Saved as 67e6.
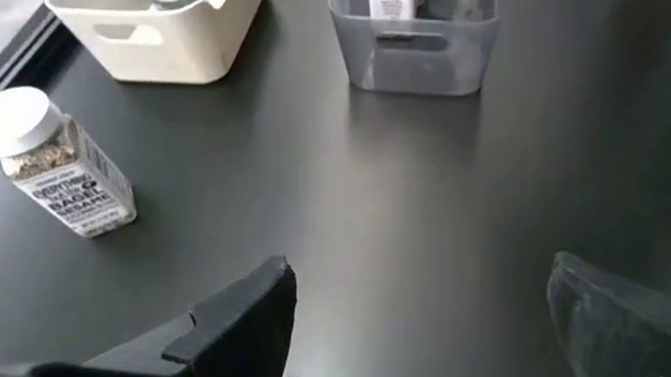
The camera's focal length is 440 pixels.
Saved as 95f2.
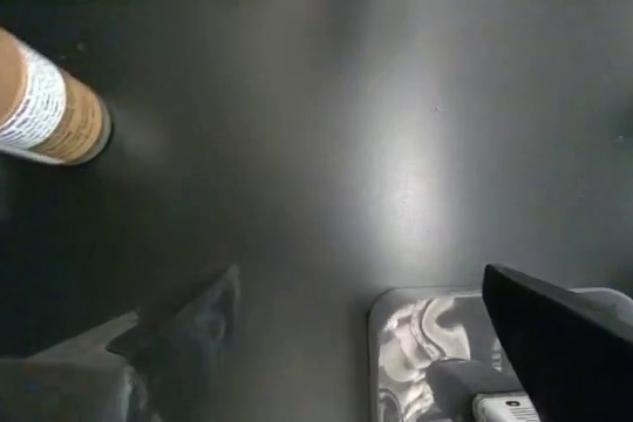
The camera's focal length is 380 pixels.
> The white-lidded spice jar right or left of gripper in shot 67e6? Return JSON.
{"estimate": "left"}
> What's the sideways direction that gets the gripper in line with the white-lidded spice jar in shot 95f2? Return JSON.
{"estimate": "left"}
